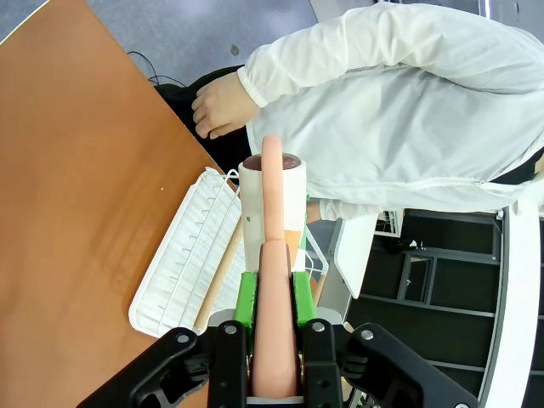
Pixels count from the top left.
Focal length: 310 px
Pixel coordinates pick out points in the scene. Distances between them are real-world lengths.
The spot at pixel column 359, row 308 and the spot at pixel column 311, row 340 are 493.6 centimeters apart.
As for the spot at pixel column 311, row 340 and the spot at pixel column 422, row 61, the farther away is the spot at pixel column 422, row 61.
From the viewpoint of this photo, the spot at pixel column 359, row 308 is 458.0 centimeters away.
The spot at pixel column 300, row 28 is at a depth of 266.3 centimeters.
